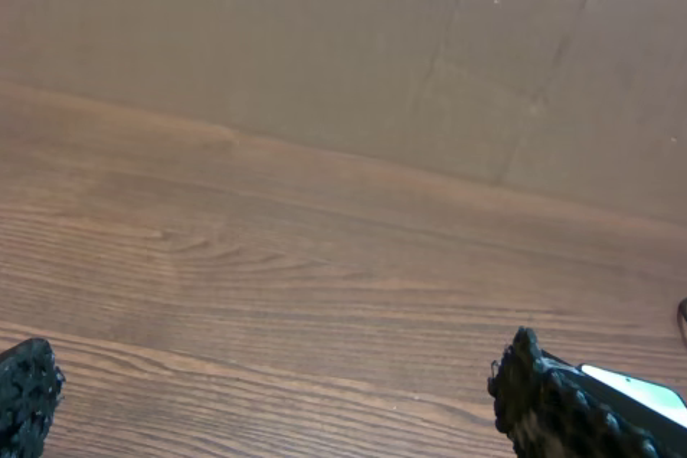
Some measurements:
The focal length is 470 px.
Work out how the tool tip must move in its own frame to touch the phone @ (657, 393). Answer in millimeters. right by 275, down by 207 and forward by 174
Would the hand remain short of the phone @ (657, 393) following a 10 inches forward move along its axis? No
